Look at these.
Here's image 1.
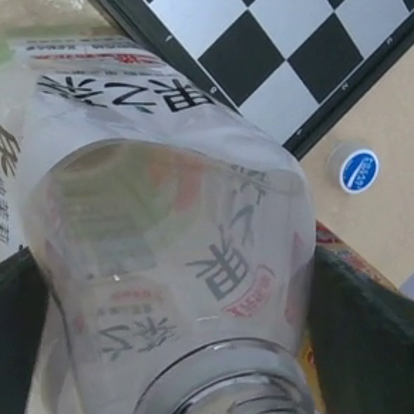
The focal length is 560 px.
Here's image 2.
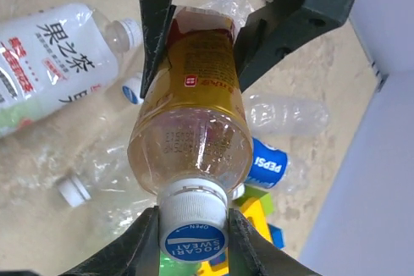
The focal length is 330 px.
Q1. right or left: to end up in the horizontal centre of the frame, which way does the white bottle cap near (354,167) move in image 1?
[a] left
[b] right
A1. a

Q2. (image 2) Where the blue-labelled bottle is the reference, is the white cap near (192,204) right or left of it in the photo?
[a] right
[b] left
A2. b

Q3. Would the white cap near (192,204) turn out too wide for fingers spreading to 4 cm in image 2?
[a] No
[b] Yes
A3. a

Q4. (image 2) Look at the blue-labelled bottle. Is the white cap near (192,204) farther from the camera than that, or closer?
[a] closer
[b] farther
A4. a

